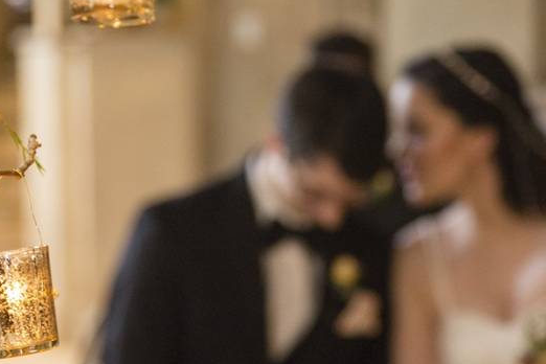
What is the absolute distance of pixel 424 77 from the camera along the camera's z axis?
5.53m

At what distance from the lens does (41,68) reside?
58.1 ft

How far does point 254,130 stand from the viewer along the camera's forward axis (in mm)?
19442

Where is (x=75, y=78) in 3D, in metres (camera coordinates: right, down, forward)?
(-1.36, -0.71, 17.44)

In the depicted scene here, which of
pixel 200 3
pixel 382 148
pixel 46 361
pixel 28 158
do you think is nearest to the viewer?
pixel 28 158

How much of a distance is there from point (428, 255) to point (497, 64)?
0.62 m

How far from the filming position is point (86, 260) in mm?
17454

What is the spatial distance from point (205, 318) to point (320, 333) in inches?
13.8

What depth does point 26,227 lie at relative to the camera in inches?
732

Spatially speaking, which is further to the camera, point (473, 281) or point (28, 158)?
point (473, 281)

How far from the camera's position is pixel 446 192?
568 cm

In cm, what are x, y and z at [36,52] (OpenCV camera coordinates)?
(-167, -91, 1774)

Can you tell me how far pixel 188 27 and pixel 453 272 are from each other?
44.7 feet

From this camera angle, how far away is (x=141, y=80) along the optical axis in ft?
58.3

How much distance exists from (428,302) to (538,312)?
32 cm

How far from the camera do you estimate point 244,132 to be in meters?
19.5

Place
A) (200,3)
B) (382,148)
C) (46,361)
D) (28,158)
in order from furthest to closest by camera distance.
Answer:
(200,3)
(46,361)
(382,148)
(28,158)

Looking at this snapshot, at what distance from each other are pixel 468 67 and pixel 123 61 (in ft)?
40.0

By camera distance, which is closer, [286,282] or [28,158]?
[28,158]

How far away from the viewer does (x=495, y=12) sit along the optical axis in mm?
15164

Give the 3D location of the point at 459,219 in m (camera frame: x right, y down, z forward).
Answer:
(0.45, 0.09, 6.06)

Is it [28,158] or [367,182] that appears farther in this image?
[367,182]

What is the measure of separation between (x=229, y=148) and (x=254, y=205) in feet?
46.4
